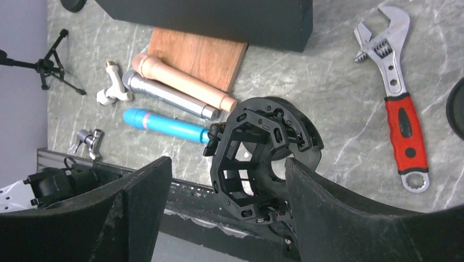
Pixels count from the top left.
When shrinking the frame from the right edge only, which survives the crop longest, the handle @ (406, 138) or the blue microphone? the blue microphone
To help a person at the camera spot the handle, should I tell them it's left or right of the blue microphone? right
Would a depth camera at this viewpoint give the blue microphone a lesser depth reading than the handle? no
